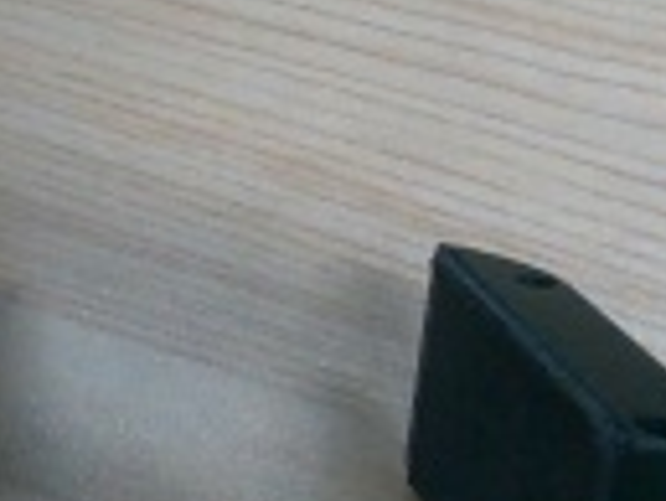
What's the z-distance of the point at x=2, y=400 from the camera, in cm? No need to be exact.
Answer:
11 cm
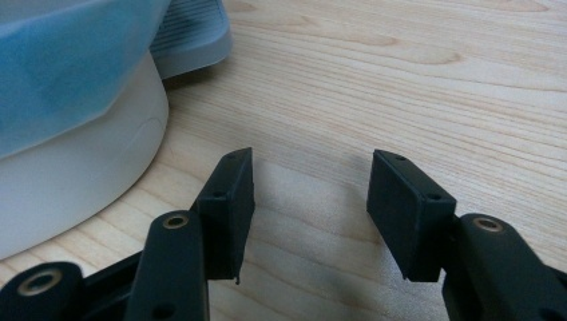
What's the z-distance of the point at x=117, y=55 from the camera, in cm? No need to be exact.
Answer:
7 cm
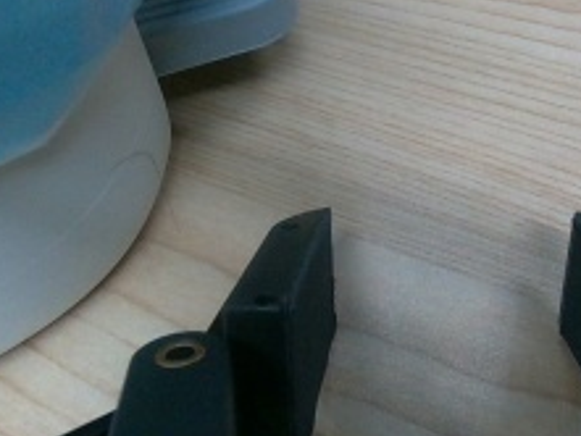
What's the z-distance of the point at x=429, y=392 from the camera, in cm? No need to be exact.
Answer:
10 cm
